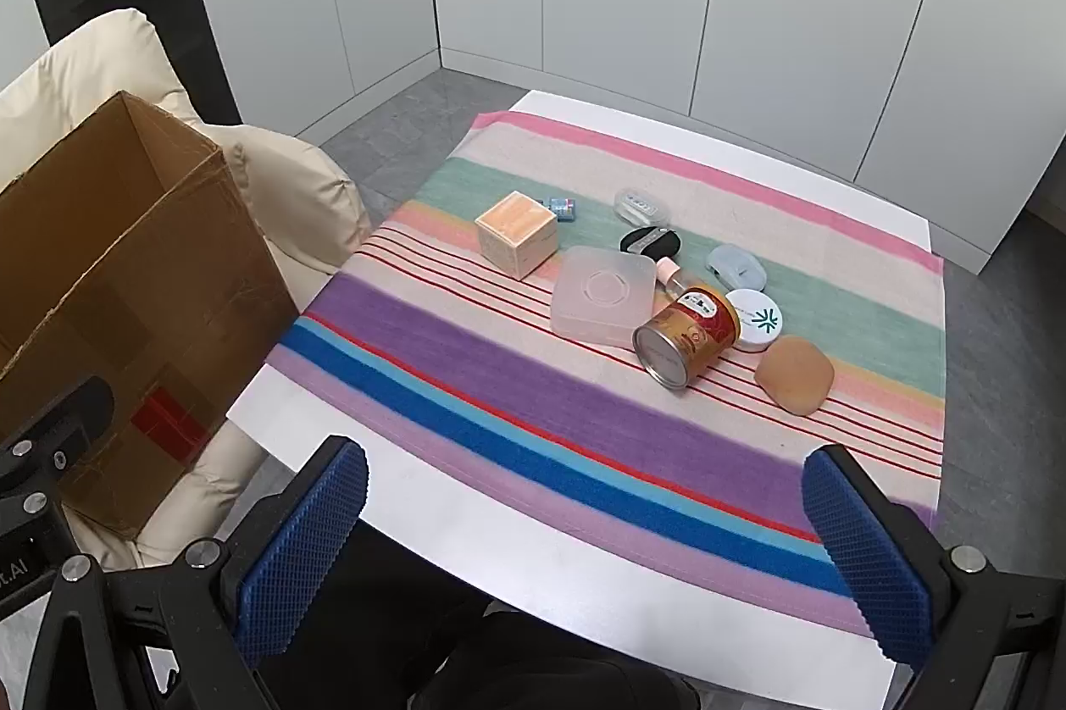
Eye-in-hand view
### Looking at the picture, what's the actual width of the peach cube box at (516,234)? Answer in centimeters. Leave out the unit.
6.7

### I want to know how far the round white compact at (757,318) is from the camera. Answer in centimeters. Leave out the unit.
41.0

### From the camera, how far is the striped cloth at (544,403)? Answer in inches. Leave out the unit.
14.7

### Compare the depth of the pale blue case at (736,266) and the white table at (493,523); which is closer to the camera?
white table

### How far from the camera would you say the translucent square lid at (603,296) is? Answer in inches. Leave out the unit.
16.1

